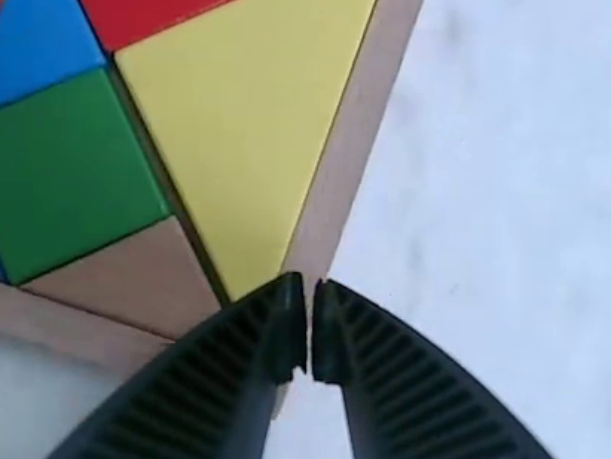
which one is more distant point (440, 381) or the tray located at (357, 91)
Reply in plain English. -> From the camera's viewpoint, the farther of point (440, 381) and the tray located at (357, 91) is the tray located at (357, 91).
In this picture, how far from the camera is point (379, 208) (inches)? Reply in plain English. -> Point (379, 208) appears at a camera distance of 6.2 in.
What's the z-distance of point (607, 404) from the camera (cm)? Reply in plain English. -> Measured from the camera, point (607, 404) is 15.0 cm away.
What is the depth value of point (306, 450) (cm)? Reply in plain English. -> Point (306, 450) has a depth from the camera of 15.0 cm.
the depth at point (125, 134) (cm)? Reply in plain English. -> Point (125, 134) is at a depth of 15.1 cm.
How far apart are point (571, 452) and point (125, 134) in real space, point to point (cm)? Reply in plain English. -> A straight line from point (571, 452) to point (125, 134) would be 12.3 cm long.
